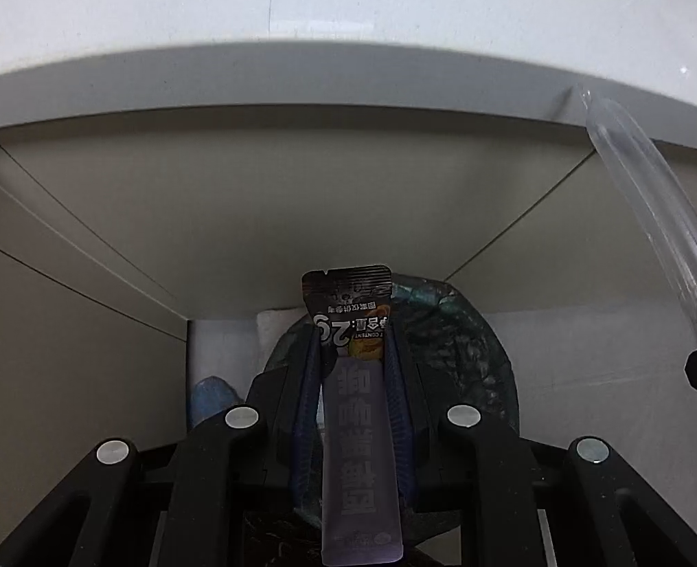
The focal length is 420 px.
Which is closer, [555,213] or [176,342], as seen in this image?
[555,213]

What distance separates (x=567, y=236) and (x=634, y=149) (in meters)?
0.295

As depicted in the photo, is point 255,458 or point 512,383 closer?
point 255,458

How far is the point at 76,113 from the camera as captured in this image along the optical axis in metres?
0.147

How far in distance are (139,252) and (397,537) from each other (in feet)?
1.232

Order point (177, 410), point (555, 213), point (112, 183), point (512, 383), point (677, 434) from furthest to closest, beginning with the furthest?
point (677, 434) > point (177, 410) > point (512, 383) > point (555, 213) > point (112, 183)

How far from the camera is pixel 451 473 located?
0.233ft

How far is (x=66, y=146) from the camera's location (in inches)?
7.84

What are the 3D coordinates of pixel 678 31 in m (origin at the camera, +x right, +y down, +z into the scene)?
(0.205, -0.147, 0.164)

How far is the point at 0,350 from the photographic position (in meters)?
0.239

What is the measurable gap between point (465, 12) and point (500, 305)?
0.657 meters

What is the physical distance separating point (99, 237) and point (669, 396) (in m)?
1.386

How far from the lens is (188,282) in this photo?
0.515 metres

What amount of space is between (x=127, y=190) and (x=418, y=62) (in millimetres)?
217

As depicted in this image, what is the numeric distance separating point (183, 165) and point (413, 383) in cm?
20.5

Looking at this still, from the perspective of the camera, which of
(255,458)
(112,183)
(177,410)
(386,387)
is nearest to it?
(255,458)

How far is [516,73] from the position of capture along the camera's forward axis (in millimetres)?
142

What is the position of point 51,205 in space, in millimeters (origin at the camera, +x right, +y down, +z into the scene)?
(-235, -55, 270)

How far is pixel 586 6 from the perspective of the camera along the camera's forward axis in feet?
0.499

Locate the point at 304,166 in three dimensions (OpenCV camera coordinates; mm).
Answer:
(-27, -70, 247)

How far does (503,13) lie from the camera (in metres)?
0.141

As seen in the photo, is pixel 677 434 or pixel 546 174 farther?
pixel 677 434

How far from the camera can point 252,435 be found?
7.6 cm
